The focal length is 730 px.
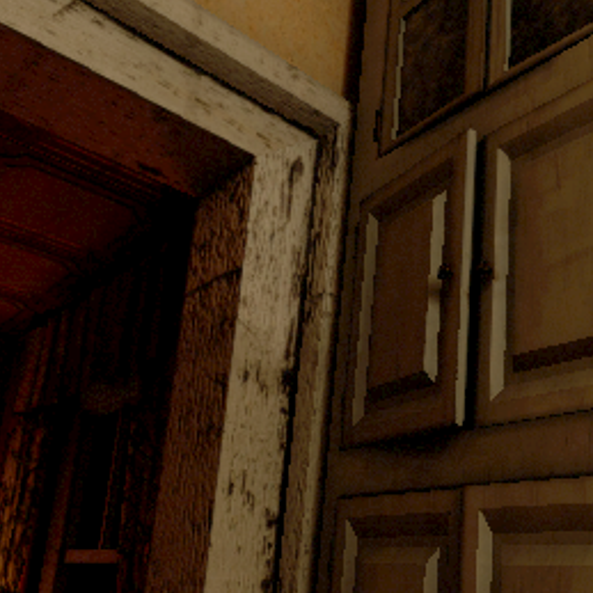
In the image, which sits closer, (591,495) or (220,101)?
(591,495)

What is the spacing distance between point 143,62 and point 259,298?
0.43 m

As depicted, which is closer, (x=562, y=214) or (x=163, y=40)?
(x=562, y=214)

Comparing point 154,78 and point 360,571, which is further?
point 154,78

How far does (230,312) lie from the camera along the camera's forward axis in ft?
4.43

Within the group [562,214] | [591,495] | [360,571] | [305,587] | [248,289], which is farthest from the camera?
[248,289]

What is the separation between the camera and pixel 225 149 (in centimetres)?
145

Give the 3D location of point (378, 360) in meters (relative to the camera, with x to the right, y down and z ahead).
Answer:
(0.14, 0.11, 1.21)

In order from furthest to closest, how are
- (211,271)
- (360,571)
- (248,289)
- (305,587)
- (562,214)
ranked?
(211,271), (248,289), (305,587), (360,571), (562,214)

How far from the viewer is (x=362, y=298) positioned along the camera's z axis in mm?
1323

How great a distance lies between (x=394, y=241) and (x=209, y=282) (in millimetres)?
384

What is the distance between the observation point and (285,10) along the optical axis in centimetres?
160

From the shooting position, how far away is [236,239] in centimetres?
141

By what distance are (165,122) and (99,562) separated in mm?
2403

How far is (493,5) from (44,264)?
3289 mm

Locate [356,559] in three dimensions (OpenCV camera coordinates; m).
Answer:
(0.10, 0.43, 1.14)

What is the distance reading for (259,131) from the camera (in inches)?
57.8

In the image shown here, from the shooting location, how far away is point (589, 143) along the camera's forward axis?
3.31ft

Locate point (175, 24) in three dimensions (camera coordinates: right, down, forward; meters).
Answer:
(-0.19, -0.44, 1.37)

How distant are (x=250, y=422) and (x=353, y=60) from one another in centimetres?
85

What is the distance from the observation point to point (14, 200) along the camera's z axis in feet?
11.5

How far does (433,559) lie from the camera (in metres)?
1.00

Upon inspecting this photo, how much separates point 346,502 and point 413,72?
805 mm
